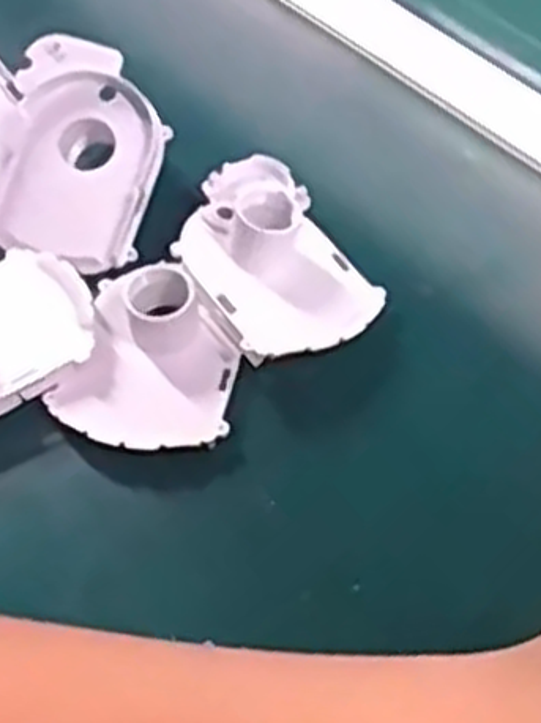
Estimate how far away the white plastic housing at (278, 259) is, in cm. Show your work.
Endpoints: (210, 172), (342, 343)
True size ≈ 9.0 cm
Apparent size = √((342 - 210)² + (343 - 172)²) = 216 px
Focal length ≈ 1070 px
Distance from the camera = focal length × true size / apparent size = 1070 × 9.0 / 216 = 44.6 cm
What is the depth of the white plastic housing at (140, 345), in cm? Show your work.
Endpoints: (42, 396), (230, 396)
True size ≈ 7.4 cm
Apparent size = 230 - 42 = 188 px
Distance from the camera = focal length × true size / apparent size = 1070 × 7.4 / 188 = 42.1 cm
